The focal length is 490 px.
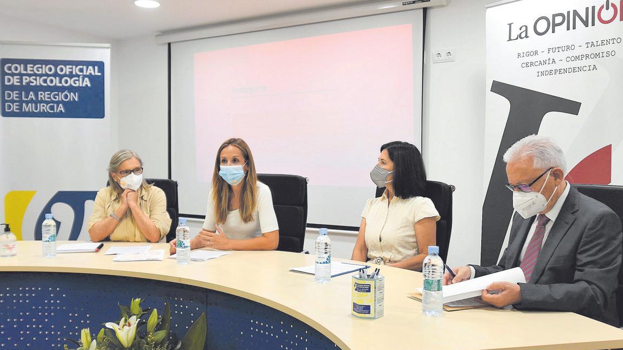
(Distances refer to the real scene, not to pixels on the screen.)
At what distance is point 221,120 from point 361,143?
1.59 meters

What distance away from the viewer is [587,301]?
150cm

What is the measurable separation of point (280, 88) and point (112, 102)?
2.25m

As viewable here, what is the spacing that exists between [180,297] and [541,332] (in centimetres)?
140

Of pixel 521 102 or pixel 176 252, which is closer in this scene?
pixel 176 252

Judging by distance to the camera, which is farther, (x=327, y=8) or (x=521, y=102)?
(x=327, y=8)

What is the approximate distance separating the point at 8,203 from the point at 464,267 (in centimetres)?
419

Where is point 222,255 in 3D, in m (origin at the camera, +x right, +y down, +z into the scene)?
(-0.44, 0.39, 2.41)

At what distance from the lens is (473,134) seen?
3813 mm

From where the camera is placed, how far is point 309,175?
181 inches

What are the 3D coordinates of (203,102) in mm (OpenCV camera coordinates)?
(-1122, -753, 5151)

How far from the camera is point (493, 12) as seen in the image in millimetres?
3271

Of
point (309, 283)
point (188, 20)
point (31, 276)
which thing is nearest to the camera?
point (309, 283)

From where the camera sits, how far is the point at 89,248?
101 inches

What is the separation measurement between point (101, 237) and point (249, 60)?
253cm

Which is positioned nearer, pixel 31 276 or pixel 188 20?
pixel 31 276

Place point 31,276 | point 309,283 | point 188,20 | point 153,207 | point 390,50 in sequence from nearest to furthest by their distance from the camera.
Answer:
point 309,283 → point 31,276 → point 153,207 → point 390,50 → point 188,20

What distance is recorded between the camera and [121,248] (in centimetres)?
261

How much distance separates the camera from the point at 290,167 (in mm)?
4686

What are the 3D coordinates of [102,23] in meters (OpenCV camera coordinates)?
(-2.09, -1.52, 4.97)

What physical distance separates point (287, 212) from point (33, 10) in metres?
3.39

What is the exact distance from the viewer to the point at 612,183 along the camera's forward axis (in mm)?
2847

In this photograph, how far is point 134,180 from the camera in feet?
9.37
